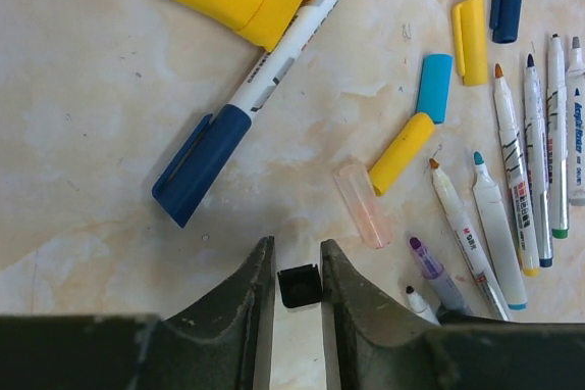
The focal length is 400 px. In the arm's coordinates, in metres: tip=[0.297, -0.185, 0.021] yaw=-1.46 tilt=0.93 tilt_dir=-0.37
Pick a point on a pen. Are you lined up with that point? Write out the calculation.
Pen: pixel (510, 134)
Where the gripper would land, going straight down: (285, 245)
Error right in the image ≈ 0.136 m
Error up in the image ≈ 0.048 m
Image right, in the arm's axes = (cos(yaw), sin(yaw)) = (cos(-1.46), sin(-1.46)) = (0.111, -0.994)
Image up, in the arm's axes = (-sin(yaw), cos(yaw)) = (0.994, 0.111)
Move = error right * image right + error up * image up = 0.136 * (0.111, -0.994) + 0.048 * (0.994, 0.111) = (0.063, -0.130) m
Goal = tip + move = (0.297, -0.185) + (0.063, -0.130) = (0.360, -0.315) m
Length of the move = sqrt(0.063^2 + (-0.130)^2) = 0.144 m
Lined up (within 0.02 m)? 0.144 >= 0.02, so no
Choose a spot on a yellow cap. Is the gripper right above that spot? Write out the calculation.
Yellow cap: pixel (417, 132)
Where the gripper would land, going straight down: (285, 245)
Error right in the image ≈ 0.059 m
Error up in the image ≈ 0.046 m
Image right, in the arm's axes = (cos(yaw), sin(yaw)) = (cos(-1.46), sin(-1.46)) = (0.111, -0.994)
Image up, in the arm's axes = (-sin(yaw), cos(yaw)) = (0.994, 0.111)
Move = error right * image right + error up * image up = 0.059 * (0.111, -0.994) + 0.046 * (0.994, 0.111) = (0.052, -0.054) m
Goal = tip + move = (0.297, -0.185) + (0.052, -0.054) = (0.349, -0.239) m
Length of the move = sqrt(0.052^2 + (-0.054)^2) = 0.075 m
Lined up (within 0.02 m)? 0.075 >= 0.02, so no
